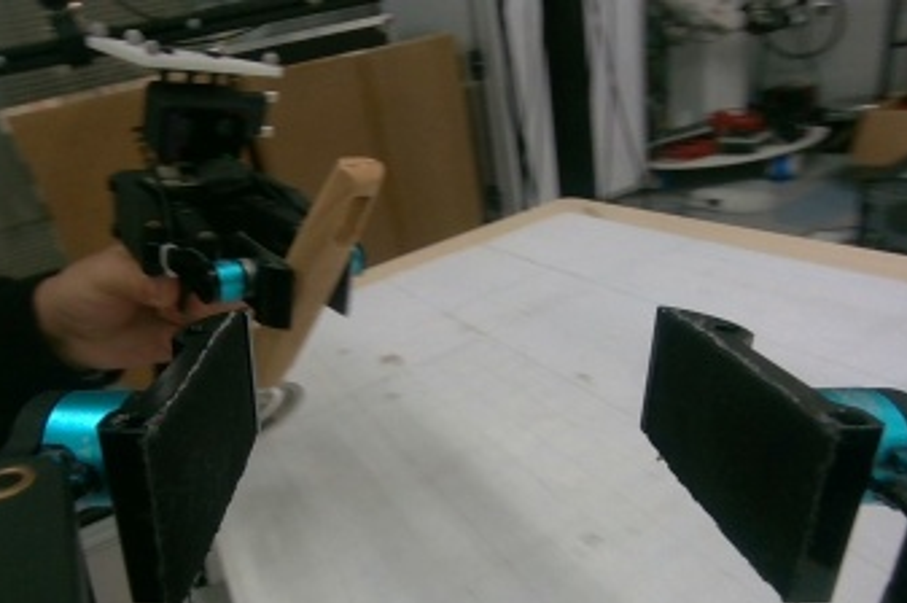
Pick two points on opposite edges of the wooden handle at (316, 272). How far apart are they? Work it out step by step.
True size: about 1.8 cm
Edges: (288, 258), (334, 281)
Apparent size = sqrt((334 - 288)^2 + (281 - 258)^2) = 51 px
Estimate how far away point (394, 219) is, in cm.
207.5
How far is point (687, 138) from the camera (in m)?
2.859
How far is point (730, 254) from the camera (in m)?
0.532
